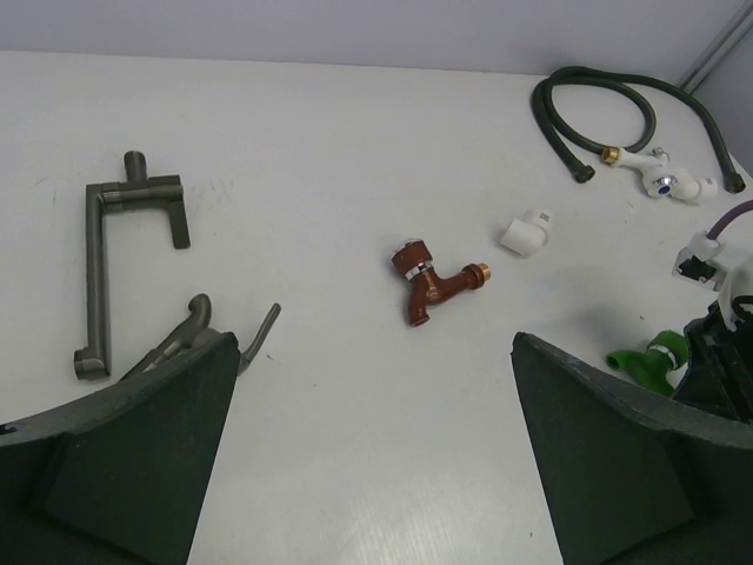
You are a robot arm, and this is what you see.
Q1. The gripper is over the dark red faucet and must go to the grey lever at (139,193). Which way across the image should it move, left or right?
A1. Left.

Q2. Suppose a light puff of air blows the grey lever slightly toward the camera's right. Do the grey lever and the dark red faucet end up further apart or closer together?
A2. Closer together.

